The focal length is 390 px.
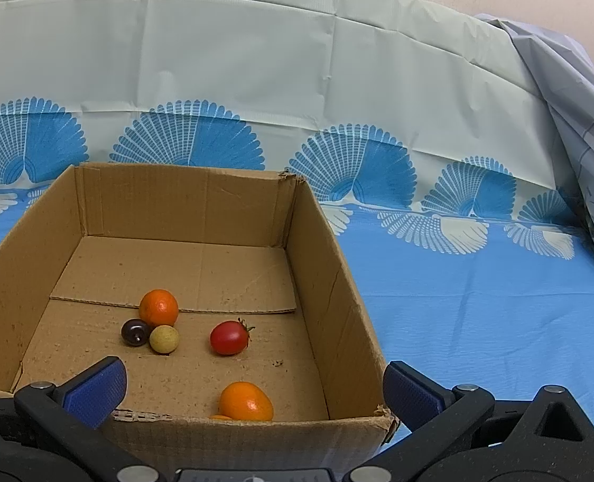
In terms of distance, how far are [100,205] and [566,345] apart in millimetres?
670

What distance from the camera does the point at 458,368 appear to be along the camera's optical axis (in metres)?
0.402

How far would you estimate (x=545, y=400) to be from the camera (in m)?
0.075

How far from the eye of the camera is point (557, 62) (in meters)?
0.673

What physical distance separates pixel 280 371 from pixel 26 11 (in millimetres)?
701

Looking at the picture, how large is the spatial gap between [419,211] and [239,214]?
427mm

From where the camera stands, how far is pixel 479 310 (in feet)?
1.663

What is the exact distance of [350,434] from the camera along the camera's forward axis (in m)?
0.186

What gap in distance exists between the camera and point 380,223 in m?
0.678

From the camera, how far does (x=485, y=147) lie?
0.766 meters

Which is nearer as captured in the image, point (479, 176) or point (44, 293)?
point (44, 293)

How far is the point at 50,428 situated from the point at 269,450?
0.477 ft

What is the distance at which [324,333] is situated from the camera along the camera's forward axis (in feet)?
1.089

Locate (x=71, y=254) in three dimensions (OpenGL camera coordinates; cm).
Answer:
(-27.1, -1.2, -42.2)

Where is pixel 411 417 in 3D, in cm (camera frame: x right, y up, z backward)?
(3.3, -4.8, -9.9)

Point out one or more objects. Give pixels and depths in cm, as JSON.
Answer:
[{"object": "open cardboard box", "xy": [344, 274], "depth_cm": 29.9}, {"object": "dark plum", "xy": [133, 332], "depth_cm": 32.6}, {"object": "blue patterned sheet", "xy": [497, 306], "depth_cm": 52.3}, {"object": "pale round fruit", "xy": [164, 339], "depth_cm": 32.6}, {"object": "red tomato", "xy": [229, 338], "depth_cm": 33.6}]

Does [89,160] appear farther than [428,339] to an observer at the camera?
Yes

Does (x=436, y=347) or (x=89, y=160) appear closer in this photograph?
(x=436, y=347)
